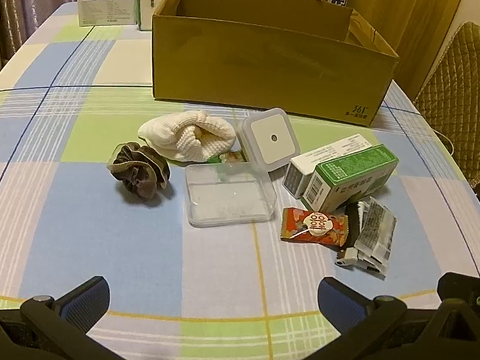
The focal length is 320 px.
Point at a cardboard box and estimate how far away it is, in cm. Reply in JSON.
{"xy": [238, 45], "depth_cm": 35.7}
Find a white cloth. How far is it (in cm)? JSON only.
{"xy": [193, 135], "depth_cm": 32.6}
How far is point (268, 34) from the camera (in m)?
0.343
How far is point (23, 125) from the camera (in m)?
0.373
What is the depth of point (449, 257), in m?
0.315
